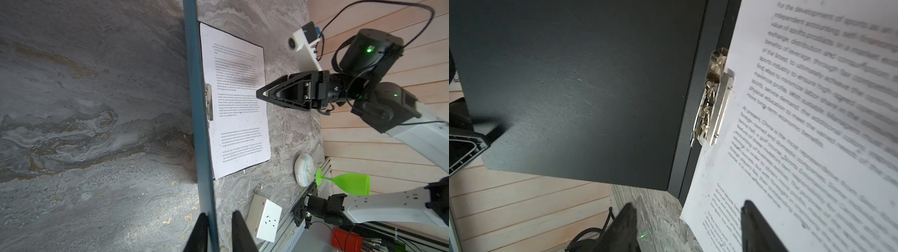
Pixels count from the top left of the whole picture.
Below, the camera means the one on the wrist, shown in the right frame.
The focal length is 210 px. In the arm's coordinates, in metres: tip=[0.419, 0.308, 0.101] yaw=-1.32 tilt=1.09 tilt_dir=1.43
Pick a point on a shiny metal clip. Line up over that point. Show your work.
Shiny metal clip: pixel (713, 97)
Going straight down, the gripper lands at: (792, 169)
Error right in the image ≈ -0.076 m
Error up in the image ≈ 0.036 m
Image right, in the arm's axes = (cos(yaw), sin(yaw)) = (cos(-1.32), sin(-1.32)) = (0.248, -0.969)
Image up, in the arm's axes = (-sin(yaw), cos(yaw)) = (0.969, 0.248)
Move = error right × image right + error up × image up = -0.076 × (0.248, -0.969) + 0.036 × (0.969, 0.248) = (0.016, 0.083) m
Goal = tip + move = (0.419, 0.308) + (0.016, 0.083) = (0.435, 0.391) m
Distance to move = √(0.016² + 0.083²) = 0.085 m
Lined up to begin with (within 0.02 m)? 0.085 ≥ 0.02, so no
